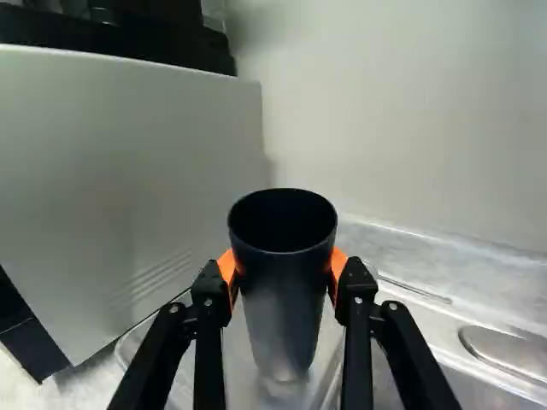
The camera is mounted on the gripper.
(1) Of the microwave at <127, 187> and the point at <61, 143>, which is a longer way from the camera?
(A) the microwave at <127, 187>
(B) the point at <61, 143>
Solution: A
(2) Of the point at <57, 201> and the point at <220, 80>, which is a longer way from the camera?
(A) the point at <57, 201>
(B) the point at <220, 80>
Solution: B
(3) Of the point at <73, 125> and the point at <420, 313>, which is a longer way from the camera?
(A) the point at <73, 125>
(B) the point at <420, 313>
Solution: B
(4) Give me the depth of the point at <126, 104>.
(A) 8.8 centimetres
(B) 13.3 centimetres
(C) 19.9 centimetres
Solution: C
(5) depth of the point at <55, 330>
(A) 19.0 centimetres
(B) 12.5 centimetres
Solution: A
(6) How far apart, point to point, are the point at <420, 313> and the microwave at <127, 187>?
(A) 85.9 centimetres
(B) 60.0 centimetres
(C) 29.4 centimetres
(D) 42.0 centimetres
Solution: D
